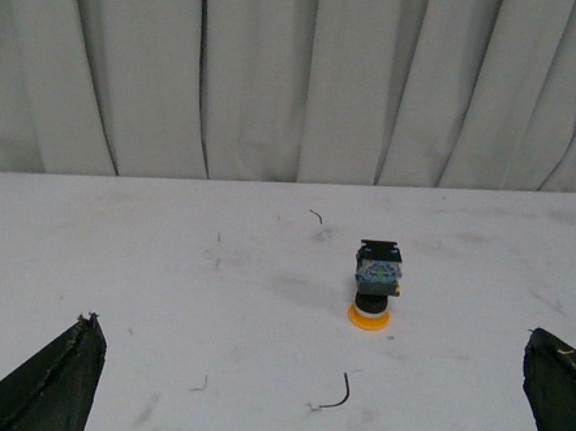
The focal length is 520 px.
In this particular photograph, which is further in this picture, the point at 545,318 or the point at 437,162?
the point at 437,162

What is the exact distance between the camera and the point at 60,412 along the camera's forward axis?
81 millimetres

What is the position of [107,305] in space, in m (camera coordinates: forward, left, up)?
(0.480, 0.170, -0.085)

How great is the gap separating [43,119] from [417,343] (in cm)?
50.1

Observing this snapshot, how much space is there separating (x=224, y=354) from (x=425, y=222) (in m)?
0.320

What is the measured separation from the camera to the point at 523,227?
649 millimetres

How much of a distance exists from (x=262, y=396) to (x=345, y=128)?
0.361 meters

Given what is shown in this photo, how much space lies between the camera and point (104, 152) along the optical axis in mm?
661

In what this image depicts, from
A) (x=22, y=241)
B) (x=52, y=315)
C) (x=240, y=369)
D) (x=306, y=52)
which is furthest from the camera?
(x=306, y=52)

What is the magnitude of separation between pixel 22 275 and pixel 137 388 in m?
0.200

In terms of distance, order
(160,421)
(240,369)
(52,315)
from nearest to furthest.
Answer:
(160,421) → (240,369) → (52,315)

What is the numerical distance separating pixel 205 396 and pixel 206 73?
1.223ft

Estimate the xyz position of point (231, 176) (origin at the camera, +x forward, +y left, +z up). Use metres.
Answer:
(0.694, 0.076, 0.052)

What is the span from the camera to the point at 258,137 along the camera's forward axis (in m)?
0.658

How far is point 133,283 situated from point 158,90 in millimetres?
238

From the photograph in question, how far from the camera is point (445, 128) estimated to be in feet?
2.170

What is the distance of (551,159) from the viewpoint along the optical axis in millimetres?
695

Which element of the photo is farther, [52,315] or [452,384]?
[52,315]

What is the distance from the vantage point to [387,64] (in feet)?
1.970

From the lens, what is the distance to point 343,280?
0.536m

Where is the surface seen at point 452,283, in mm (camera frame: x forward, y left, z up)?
(545, -169, -70)

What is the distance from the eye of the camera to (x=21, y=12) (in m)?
0.546

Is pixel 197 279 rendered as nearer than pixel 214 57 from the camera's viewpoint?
Yes
